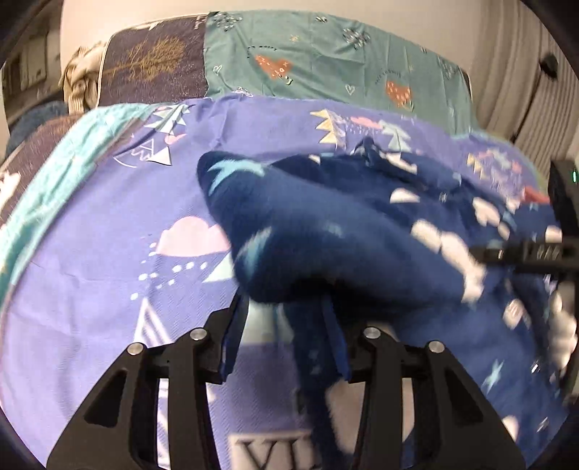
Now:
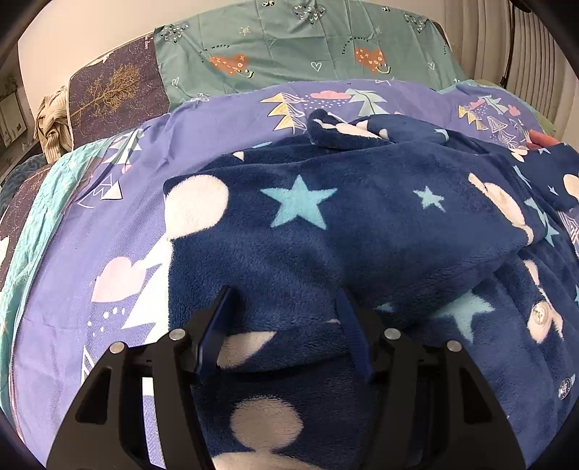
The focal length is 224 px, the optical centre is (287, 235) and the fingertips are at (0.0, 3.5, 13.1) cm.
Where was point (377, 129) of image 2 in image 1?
[409, 164]
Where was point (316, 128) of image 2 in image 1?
[375, 154]
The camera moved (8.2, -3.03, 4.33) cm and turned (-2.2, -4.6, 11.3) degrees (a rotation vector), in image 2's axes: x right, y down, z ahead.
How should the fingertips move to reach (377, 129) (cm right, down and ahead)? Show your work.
Match in image 1: (409, 164)
Lens distortion: too large to triangulate
Estimated depth ≈ 26.5 cm
Right of the camera ≈ 12.5 cm
Down from the camera ≈ -14.6 cm
From the fingertips = (right, down, depth) − fingertips = (12.5, -14.6, 26.5) − (0.0, 3.5, 13.1) = (12.5, -18.1, 13.4) cm
Is that point where the fingertips would close? no
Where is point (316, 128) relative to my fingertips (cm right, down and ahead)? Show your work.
Match in image 1: (375, 154)
Lens distortion: too large to triangulate
Estimated depth ≈ 20.2 cm
Right of the camera ≈ 2.9 cm
Down from the camera ≈ -10.6 cm
From the fingertips = (right, down, depth) − fingertips = (2.9, -10.6, 20.2) − (0.0, 3.5, 13.1) = (2.9, -14.1, 7.1) cm
Is that point where the fingertips would close? no
